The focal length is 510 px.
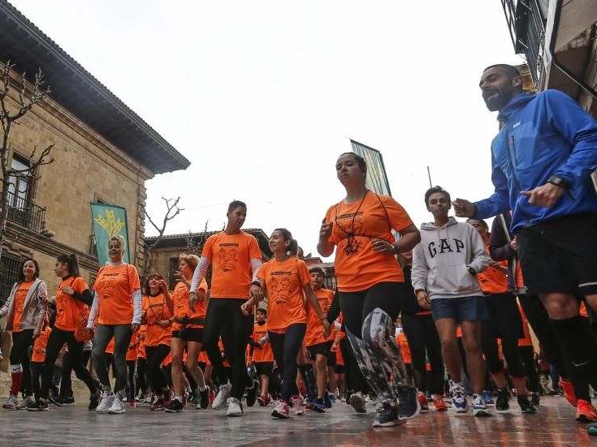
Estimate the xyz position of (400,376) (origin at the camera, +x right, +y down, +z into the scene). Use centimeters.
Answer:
(73, 110, 370)

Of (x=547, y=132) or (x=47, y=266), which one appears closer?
(x=547, y=132)

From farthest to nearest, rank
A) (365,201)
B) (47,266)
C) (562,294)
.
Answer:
1. (47,266)
2. (365,201)
3. (562,294)

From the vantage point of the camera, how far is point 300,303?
5.71 meters

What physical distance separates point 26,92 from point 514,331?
18.9m

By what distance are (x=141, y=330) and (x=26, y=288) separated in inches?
131

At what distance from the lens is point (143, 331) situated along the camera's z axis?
10.2 m

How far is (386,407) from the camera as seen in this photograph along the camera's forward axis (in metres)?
3.42

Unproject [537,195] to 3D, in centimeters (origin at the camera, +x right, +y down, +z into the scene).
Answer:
(118, -14, 259)

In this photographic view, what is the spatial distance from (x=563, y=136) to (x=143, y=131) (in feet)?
73.6

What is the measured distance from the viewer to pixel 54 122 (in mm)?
19784

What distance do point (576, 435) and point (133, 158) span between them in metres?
24.1

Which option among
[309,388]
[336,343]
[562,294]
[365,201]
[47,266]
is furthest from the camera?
[47,266]

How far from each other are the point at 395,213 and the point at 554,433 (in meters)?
1.83

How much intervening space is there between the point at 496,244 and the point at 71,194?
60.9ft

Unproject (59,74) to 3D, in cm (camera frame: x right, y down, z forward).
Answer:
(-922, -577, 1919)

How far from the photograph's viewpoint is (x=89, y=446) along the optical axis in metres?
2.42

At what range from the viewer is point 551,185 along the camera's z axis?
2599mm

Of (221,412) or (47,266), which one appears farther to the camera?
(47,266)

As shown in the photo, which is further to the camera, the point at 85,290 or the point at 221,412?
the point at 85,290

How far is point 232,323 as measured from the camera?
18.4 ft

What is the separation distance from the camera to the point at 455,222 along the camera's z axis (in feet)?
17.2

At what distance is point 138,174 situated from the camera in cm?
2489
